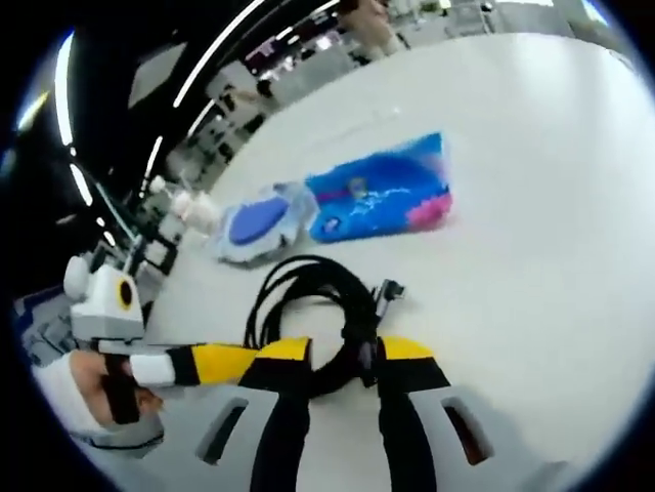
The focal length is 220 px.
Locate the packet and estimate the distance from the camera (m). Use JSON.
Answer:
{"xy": [384, 200], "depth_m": 0.174}

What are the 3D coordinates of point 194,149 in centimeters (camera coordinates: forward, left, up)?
(364.0, 312.7, 195.5)

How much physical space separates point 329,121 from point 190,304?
43.7 centimetres

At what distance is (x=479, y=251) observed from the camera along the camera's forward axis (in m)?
0.118

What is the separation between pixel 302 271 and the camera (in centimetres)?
16.5

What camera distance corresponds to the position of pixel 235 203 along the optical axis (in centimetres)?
42.2

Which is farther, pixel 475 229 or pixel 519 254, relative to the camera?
pixel 475 229

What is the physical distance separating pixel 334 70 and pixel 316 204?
91.2 centimetres

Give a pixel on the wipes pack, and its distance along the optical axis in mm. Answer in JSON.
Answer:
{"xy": [261, 220], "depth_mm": 261}

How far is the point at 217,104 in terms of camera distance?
3262 mm

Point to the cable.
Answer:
(312, 282)

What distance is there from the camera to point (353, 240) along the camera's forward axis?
18.3 centimetres

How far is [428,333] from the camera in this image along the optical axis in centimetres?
11.0

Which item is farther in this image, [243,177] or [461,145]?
[243,177]

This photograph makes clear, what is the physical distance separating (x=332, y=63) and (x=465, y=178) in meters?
0.964

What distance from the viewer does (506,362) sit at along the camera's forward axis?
75 millimetres

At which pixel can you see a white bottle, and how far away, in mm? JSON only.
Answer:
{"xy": [194, 210], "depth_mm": 306}

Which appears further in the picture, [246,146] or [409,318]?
[246,146]

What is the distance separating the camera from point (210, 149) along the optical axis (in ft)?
12.369

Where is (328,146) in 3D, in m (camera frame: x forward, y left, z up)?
(0.322, 0.018, 0.148)

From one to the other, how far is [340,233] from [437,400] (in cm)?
15.0
